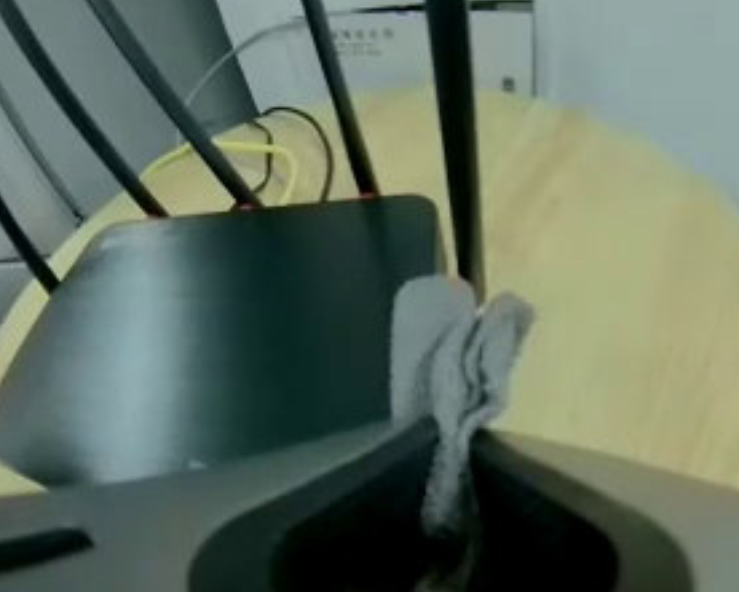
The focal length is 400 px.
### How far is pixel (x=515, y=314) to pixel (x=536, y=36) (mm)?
Approximately 383 mm

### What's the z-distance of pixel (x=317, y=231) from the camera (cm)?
Approximately 22.1 cm

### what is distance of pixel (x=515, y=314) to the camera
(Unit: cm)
Approximately 12.5 cm

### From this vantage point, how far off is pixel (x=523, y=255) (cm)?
Approximately 23.4 cm

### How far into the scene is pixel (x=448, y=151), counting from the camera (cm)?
Approximately 13.1 cm

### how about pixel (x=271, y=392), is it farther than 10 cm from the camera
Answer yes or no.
Yes

